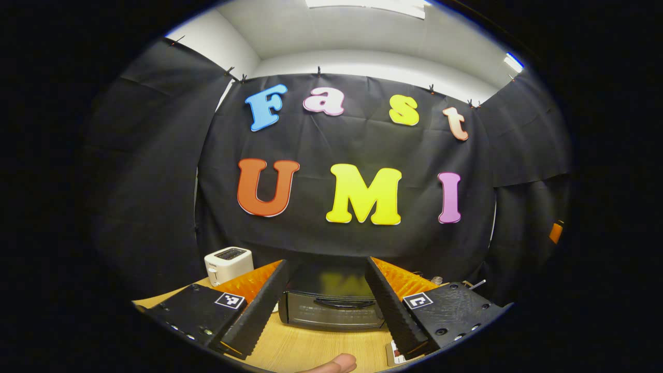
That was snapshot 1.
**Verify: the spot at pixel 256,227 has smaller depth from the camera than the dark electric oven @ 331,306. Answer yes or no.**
No.

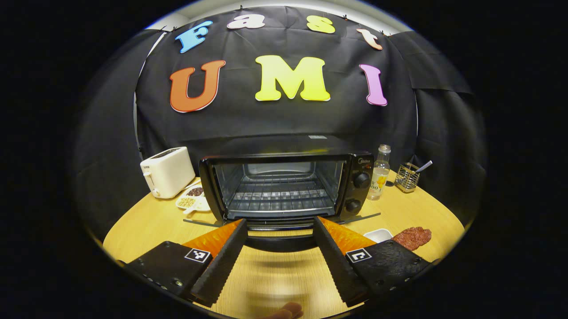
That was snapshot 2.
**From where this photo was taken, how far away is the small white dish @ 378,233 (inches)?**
~7.9 inches.

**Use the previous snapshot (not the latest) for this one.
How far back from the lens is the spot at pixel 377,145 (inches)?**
~29.9 inches.

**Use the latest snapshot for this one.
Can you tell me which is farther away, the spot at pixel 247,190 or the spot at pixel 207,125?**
The spot at pixel 207,125.

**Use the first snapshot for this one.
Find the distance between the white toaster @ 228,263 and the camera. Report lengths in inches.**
~16.8 inches.

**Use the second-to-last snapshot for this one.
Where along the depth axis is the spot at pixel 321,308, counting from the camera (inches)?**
~11.3 inches.

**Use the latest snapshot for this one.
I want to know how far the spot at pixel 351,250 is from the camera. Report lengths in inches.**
~2.7 inches.

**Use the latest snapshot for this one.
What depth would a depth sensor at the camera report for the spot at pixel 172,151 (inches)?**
~16.4 inches.

